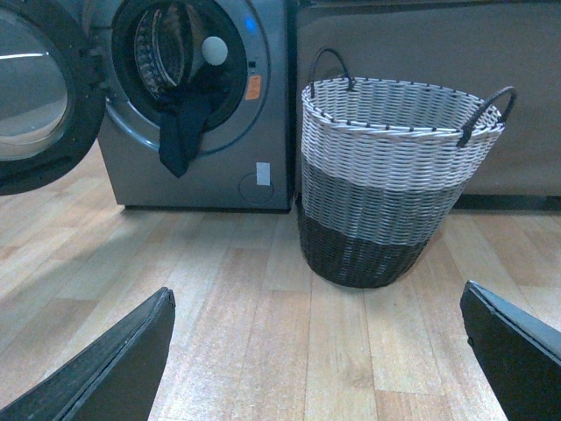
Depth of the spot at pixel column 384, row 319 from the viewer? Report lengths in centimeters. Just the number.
80.1

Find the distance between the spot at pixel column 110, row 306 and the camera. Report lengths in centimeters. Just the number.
84.9

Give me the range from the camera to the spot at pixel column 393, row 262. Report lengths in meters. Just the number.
0.825

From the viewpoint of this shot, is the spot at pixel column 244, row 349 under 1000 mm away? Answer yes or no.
yes

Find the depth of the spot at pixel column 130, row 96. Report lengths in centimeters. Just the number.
97.7

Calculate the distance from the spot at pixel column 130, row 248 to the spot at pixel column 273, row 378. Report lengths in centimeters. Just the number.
61.3

